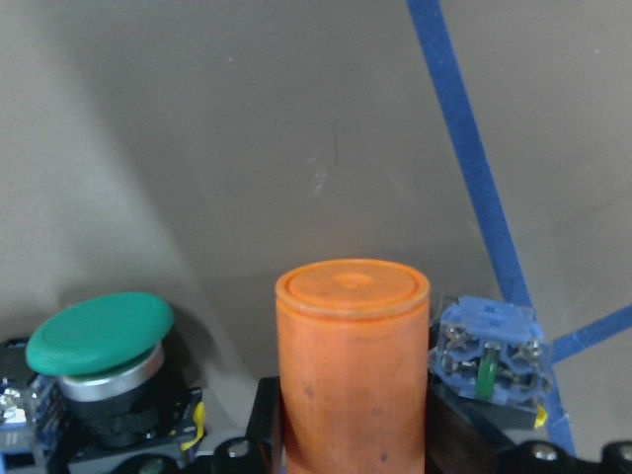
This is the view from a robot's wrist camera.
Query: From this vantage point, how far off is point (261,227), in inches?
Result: Roughly 6.0 in
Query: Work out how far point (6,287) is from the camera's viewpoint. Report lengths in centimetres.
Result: Roughly 14.5 cm
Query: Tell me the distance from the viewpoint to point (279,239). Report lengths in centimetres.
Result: Roughly 15.5 cm
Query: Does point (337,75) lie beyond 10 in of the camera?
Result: No
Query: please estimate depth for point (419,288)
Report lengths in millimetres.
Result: Roughly 134 mm
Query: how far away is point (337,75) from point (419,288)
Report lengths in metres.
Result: Roughly 0.071 m
